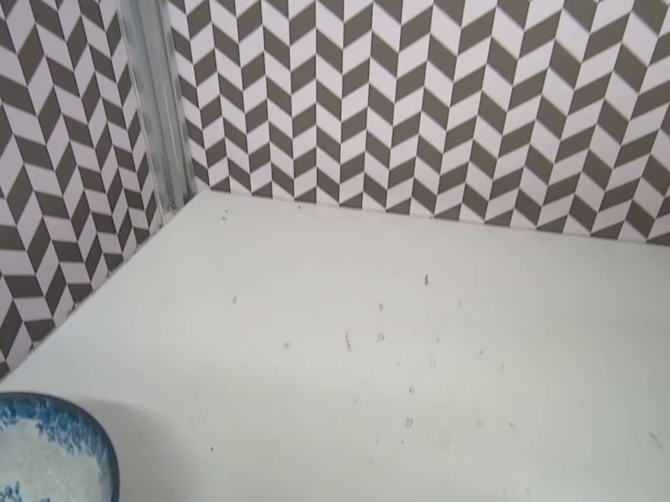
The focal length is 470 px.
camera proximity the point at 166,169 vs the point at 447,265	the point at 447,265
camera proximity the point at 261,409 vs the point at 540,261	the point at 261,409
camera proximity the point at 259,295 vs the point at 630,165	the point at 259,295
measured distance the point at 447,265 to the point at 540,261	0.084 m
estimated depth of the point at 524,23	0.427 m
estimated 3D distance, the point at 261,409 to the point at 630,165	0.410 m
